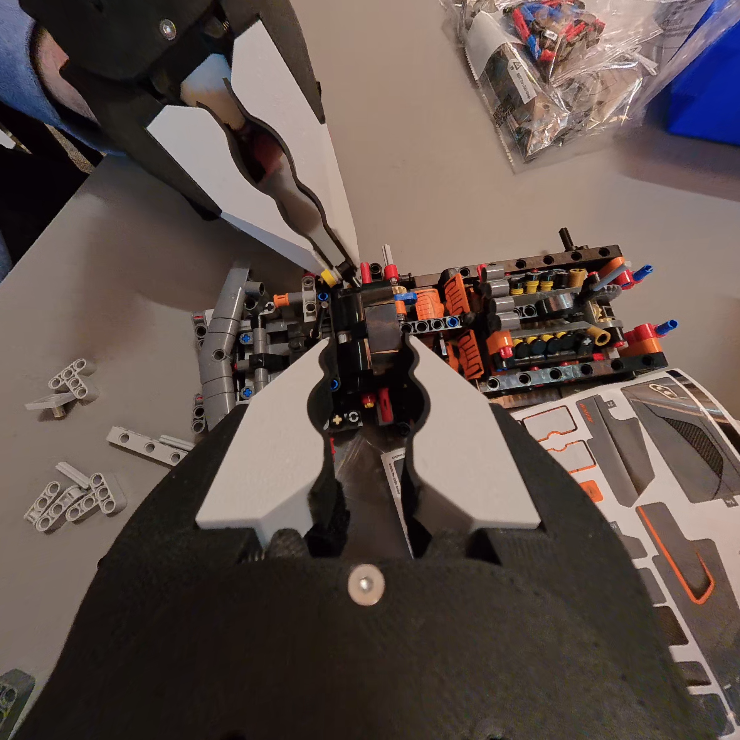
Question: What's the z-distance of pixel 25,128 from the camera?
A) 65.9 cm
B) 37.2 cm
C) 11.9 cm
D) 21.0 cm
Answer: B

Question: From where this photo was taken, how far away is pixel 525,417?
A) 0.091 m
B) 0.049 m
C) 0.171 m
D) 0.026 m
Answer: C

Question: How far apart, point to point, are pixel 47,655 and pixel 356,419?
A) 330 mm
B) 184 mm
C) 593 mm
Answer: B

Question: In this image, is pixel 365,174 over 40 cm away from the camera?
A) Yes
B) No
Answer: B

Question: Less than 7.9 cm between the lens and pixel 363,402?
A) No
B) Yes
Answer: A

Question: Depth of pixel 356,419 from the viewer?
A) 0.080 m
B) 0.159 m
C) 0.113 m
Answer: B

